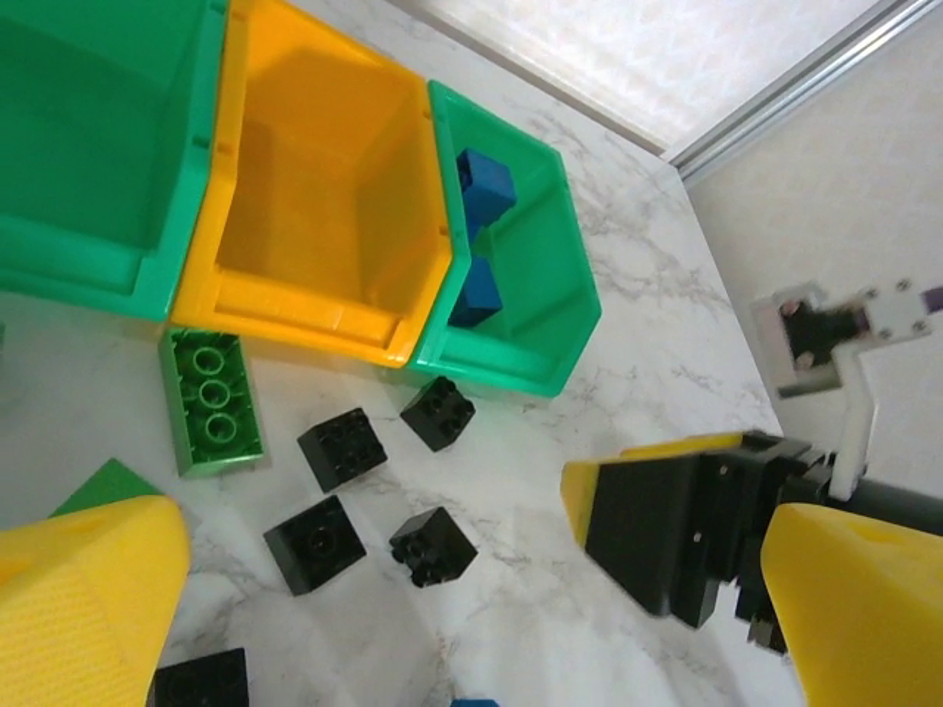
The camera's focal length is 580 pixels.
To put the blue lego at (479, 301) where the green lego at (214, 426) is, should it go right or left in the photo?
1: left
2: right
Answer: 1: left
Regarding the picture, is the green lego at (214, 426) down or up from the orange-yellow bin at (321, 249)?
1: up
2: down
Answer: 2: down
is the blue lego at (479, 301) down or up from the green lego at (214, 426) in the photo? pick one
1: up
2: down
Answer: 1: up
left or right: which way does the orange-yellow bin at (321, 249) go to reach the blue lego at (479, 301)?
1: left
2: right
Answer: 2: right
